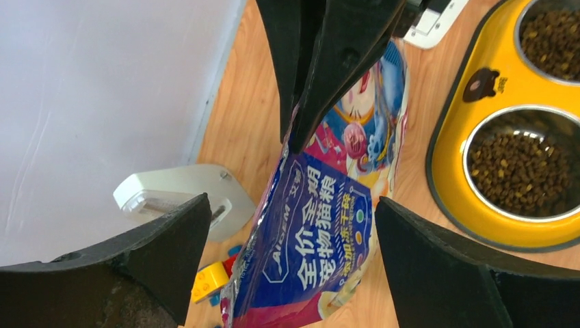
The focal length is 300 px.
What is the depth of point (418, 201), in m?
0.415
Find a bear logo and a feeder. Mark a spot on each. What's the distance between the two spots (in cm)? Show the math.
Bear logo: pixel (480, 85), depth ~ 37.8 cm
Feeder: pixel (510, 99), depth ~ 36.0 cm
Gap in the image plane ~ 3.4 cm
Depth gap = 37.8 - 36.0 = 1.8 cm
Total distance = sqrt(gap in the image plane**2 + depth gap**2) = sqrt(3.4**2 + 1.8**2) = 3.8 cm
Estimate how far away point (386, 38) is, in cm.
14.0
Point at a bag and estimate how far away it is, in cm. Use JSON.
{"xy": [307, 254], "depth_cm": 19.9}
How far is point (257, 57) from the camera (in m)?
0.538
